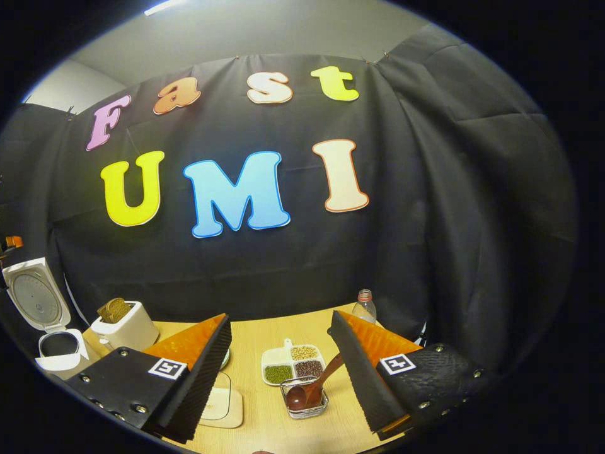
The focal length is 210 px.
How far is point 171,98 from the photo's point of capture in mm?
565

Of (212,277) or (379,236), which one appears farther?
(379,236)

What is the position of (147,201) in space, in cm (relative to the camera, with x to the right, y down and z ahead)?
(-56.5, -11.2, 58.3)

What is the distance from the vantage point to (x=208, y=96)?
61.3cm

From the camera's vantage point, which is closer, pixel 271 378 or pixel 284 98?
pixel 271 378

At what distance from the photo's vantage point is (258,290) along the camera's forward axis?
0.70 metres

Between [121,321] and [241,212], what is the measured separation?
571mm

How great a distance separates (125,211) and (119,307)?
0.42 meters

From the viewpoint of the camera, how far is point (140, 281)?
0.59 metres

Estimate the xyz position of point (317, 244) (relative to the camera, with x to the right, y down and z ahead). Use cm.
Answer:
(5.5, 7.1, 73.2)

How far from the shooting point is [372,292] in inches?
30.82

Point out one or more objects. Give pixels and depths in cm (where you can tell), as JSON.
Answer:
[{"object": "grain tray", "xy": [292, 364], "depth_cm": 39.4}, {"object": "bottle", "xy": [365, 306], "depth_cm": 41.0}, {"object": "rice cooker", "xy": [52, 343]}, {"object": "wooden table", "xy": [257, 337], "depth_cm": 52.8}, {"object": "chopstick holder", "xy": [307, 413]}, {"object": "toaster", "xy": [125, 325], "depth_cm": 32.4}]

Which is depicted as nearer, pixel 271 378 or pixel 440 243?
pixel 271 378

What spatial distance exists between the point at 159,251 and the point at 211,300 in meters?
0.29

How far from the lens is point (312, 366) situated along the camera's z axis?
0.39 meters

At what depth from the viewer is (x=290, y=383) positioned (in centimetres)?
32.9

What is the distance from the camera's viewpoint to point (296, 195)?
712 millimetres

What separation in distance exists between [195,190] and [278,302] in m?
0.56
